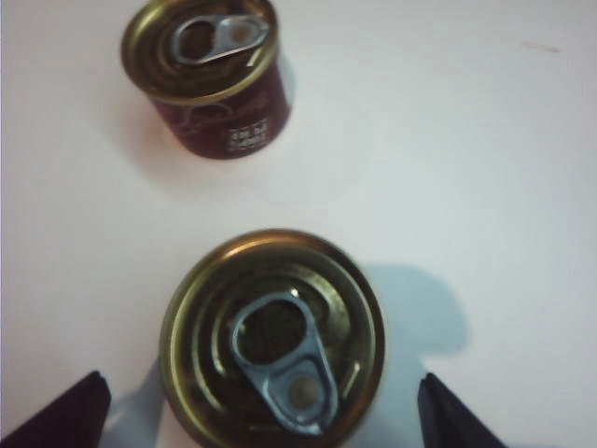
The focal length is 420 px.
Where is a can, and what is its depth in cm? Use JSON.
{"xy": [229, 401], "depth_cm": 9.9}
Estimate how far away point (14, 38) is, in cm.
21.2
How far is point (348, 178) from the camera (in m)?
0.158
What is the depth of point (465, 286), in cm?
13.7
